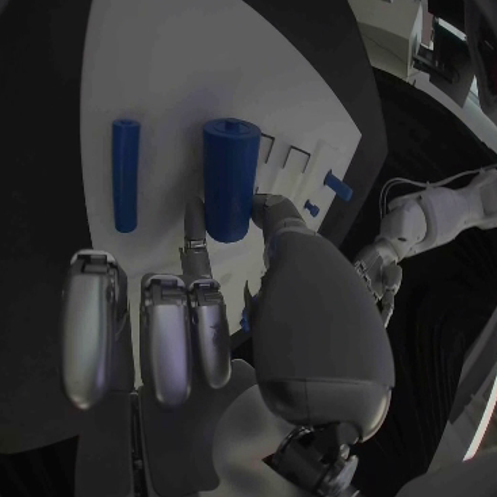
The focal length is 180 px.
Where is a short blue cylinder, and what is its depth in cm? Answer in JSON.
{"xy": [232, 145], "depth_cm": 9.0}
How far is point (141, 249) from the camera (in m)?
0.129
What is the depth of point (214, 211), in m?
0.117
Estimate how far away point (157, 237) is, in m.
0.133
